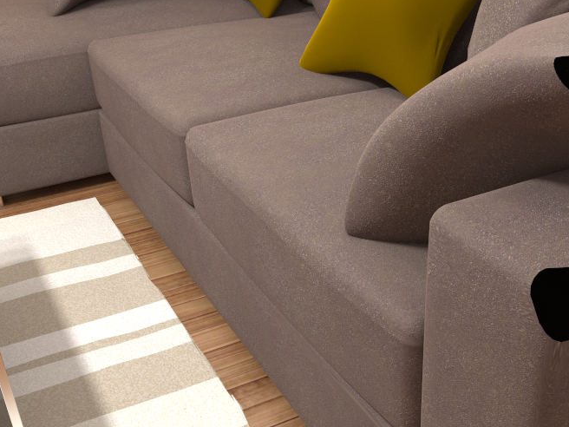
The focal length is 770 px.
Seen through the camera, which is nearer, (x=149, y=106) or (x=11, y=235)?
(x=149, y=106)

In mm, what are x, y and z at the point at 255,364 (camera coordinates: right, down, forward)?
(-74, 383, 1948)

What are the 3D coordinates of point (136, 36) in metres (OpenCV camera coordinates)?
(-0.51, -0.61, 2.75)

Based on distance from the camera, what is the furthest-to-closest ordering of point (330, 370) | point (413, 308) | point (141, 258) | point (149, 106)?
1. point (141, 258)
2. point (149, 106)
3. point (330, 370)
4. point (413, 308)

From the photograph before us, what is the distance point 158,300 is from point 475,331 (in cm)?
142

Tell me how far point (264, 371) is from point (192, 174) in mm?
519

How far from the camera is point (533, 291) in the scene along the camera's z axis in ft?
3.92

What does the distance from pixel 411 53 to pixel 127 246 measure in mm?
1160

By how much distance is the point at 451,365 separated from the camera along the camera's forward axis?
3.39ft

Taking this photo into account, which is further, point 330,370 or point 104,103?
point 104,103

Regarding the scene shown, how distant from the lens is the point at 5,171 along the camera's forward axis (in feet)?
9.23

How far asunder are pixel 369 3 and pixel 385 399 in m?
1.13

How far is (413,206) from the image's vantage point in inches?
49.0

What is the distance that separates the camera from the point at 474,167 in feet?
3.68

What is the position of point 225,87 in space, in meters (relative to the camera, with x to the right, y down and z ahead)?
(-0.16, -0.35, 2.16)

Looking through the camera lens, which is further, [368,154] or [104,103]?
[104,103]

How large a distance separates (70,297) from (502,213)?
5.29 feet

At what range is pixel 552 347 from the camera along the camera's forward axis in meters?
0.85

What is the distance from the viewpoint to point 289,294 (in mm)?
1508

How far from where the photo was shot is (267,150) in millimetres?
1740

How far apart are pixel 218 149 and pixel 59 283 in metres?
0.85

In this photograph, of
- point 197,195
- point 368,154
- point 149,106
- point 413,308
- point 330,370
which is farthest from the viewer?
point 149,106

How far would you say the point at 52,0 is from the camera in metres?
2.99
